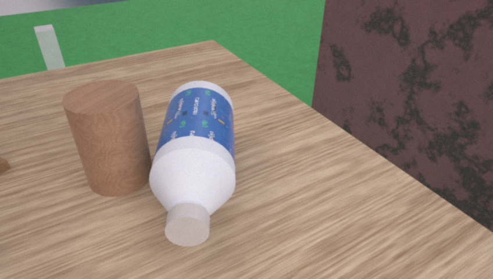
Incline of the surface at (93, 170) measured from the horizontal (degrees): 90
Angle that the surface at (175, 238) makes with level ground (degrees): 90
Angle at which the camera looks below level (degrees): 35
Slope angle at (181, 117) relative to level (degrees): 19
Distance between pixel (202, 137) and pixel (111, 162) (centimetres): 8.2
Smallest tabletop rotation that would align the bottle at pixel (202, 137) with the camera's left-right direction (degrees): 87
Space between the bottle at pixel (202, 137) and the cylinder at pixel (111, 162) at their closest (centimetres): 1.1
